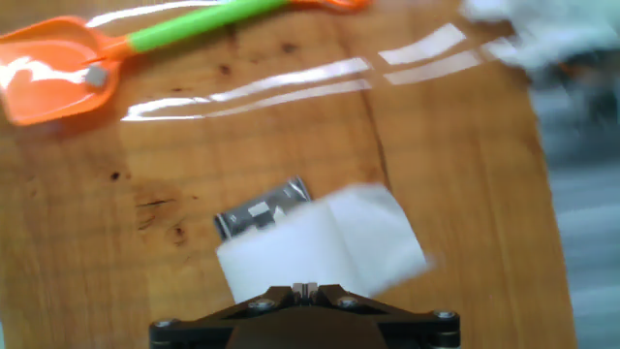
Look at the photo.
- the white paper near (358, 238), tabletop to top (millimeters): 118
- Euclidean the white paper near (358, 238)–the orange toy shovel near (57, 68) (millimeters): 359
